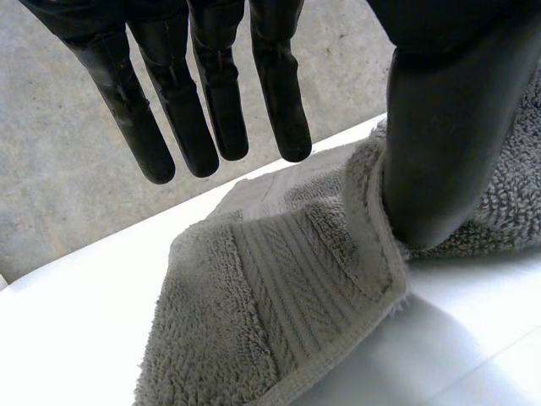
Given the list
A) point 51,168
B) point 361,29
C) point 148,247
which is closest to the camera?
point 148,247

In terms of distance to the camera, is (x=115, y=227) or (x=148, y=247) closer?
(x=148, y=247)

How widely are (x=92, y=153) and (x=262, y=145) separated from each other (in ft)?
0.953

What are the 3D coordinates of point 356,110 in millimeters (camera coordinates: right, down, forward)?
(170, -191, 663)

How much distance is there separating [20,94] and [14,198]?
0.534 feet

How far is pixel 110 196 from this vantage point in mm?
565

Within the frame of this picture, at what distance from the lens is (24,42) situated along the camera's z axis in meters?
0.495

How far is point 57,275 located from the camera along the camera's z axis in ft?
1.560

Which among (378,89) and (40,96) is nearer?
(40,96)

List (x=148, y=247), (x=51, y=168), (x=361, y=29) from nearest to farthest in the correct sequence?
1. (x=148, y=247)
2. (x=51, y=168)
3. (x=361, y=29)

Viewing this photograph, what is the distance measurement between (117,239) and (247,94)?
0.334m

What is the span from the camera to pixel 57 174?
1.761 feet

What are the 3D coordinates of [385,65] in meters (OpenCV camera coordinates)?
(0.231, -0.283, 0.665)

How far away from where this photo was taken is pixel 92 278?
40.6 cm

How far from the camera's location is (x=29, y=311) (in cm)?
38.6

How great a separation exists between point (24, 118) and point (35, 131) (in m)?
0.022

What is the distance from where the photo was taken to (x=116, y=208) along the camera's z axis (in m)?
0.570

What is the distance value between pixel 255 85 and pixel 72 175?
348 mm

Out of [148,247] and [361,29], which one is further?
[361,29]

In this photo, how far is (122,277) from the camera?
1.230ft

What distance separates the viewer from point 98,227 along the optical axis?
56.7cm

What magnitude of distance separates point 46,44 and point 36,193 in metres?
0.232

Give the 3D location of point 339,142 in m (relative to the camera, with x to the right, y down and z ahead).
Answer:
(0.119, -0.111, 0.580)
